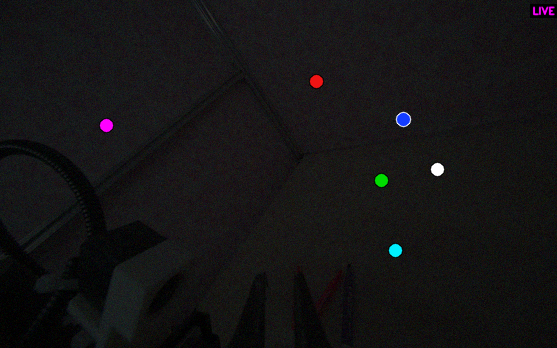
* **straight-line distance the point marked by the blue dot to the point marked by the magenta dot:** 0.798 m
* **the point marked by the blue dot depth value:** 0.527 m
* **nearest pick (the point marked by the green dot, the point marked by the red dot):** The point marked by the green dot
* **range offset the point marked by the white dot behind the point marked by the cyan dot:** 0.060 m
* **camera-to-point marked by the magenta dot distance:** 0.519 m
